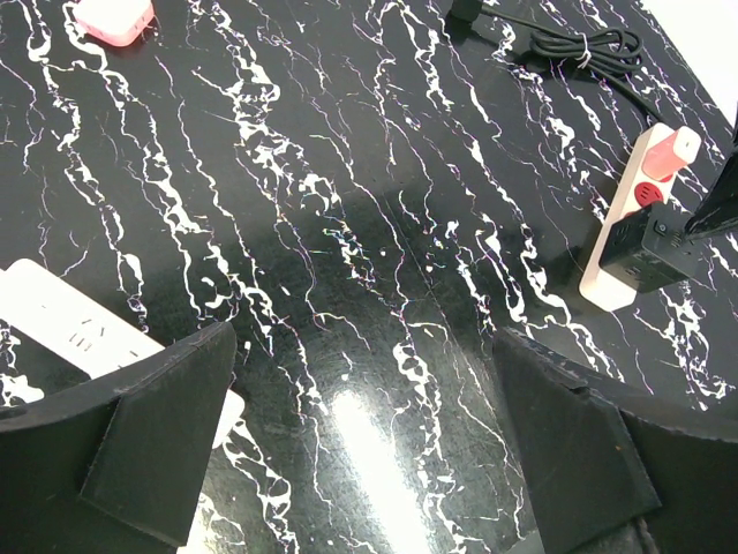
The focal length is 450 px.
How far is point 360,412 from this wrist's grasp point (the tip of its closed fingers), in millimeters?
265

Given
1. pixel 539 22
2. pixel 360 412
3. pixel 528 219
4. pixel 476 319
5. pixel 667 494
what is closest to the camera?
pixel 667 494

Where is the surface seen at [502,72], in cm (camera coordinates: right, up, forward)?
(16.1, 25.7, 54.8)

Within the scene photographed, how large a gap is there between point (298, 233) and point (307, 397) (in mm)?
153

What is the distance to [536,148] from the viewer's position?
524mm

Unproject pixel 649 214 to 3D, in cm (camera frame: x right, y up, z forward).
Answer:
(25.8, 6.2, 41.1)

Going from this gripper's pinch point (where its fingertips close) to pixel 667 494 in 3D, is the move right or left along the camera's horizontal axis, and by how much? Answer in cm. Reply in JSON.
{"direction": "right", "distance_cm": 4.5}

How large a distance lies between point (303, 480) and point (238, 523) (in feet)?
0.193

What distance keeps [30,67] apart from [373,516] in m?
0.520

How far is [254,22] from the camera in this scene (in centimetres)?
49.4

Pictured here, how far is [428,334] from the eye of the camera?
0.431 m

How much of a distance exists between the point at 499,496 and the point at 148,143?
1.520ft

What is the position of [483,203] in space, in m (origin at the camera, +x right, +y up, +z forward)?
(0.122, 0.084, 0.486)

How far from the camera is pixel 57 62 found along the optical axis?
432 millimetres

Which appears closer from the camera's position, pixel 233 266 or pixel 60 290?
pixel 60 290

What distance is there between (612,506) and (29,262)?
0.394 meters

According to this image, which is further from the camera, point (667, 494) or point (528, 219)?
point (528, 219)

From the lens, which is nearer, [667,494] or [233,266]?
[667,494]

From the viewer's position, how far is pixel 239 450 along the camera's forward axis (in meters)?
0.367

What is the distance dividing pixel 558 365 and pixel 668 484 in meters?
0.044

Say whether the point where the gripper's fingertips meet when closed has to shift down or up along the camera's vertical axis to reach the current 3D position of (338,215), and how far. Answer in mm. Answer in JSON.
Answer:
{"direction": "up", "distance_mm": 85}

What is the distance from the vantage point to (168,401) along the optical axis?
0.101 meters

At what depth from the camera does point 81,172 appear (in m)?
0.406

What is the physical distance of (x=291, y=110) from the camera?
47.1 cm

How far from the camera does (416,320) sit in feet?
1.418

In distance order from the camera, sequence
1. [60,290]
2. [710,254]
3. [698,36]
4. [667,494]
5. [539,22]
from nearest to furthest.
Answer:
[667,494], [60,290], [710,254], [539,22], [698,36]

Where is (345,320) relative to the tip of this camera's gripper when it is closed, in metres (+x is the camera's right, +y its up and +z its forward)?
(-0.022, -0.017, 0.268)
